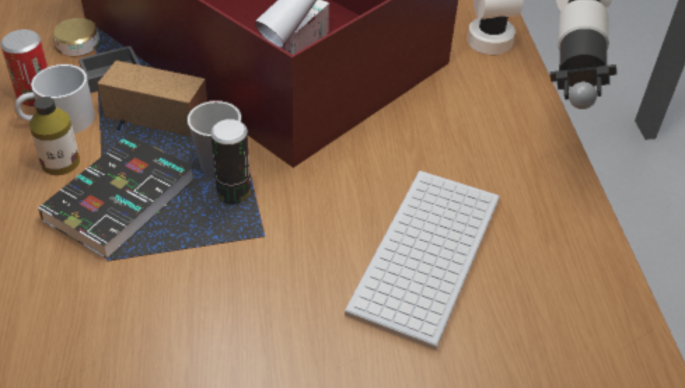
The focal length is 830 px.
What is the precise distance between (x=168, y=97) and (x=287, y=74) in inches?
9.31

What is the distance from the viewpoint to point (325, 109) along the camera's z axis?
1319 mm

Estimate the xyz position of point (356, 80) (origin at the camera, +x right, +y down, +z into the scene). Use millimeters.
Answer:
(22, -184, 1341)

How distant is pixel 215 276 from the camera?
1.18 m

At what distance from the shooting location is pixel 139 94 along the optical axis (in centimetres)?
134.4

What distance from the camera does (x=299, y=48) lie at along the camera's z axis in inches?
59.25

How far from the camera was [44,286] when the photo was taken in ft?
3.78

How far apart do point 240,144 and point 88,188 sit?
0.25 m

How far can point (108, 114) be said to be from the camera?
55.04 inches

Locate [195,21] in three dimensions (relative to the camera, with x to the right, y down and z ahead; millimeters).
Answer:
(-237, -278, 1320)

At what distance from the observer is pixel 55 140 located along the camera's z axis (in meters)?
1.26

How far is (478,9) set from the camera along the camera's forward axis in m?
1.53

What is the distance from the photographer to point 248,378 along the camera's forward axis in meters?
1.06

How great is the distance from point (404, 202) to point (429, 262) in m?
0.12

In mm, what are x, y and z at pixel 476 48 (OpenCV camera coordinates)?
(251, -273, 1567)
